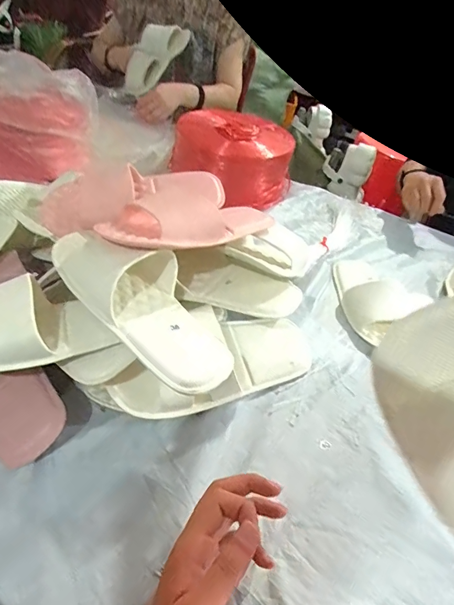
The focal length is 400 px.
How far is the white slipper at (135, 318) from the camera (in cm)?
43.6
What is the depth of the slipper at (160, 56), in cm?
118.9
